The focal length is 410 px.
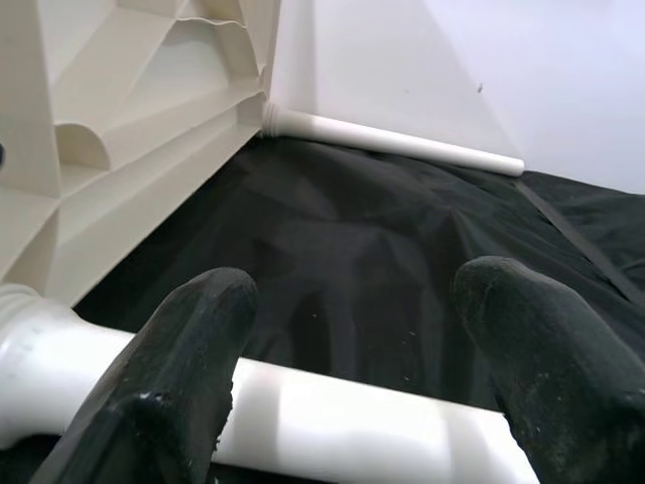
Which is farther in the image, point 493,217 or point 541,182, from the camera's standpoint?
point 541,182

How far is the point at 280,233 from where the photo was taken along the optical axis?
0.288 meters

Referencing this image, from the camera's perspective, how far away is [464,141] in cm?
62.3

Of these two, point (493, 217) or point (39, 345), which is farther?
point (493, 217)

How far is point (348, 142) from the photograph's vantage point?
607 mm

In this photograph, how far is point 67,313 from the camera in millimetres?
144

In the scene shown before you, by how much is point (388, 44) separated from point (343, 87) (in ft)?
0.283

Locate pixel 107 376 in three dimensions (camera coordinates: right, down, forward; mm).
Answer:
(-33, 21, 62)

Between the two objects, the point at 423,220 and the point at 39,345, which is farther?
the point at 423,220

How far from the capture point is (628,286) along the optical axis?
0.338 m

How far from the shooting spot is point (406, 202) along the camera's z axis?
380 millimetres

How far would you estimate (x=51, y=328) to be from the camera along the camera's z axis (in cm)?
13.5

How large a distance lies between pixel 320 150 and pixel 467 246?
29.5 cm

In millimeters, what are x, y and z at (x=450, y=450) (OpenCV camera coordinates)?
(44, 73, 138)

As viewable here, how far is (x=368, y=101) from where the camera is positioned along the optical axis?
61.6 cm

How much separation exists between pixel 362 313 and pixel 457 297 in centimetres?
12.8

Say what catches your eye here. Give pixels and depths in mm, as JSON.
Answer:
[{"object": "leg", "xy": [333, 425], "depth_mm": 141}]
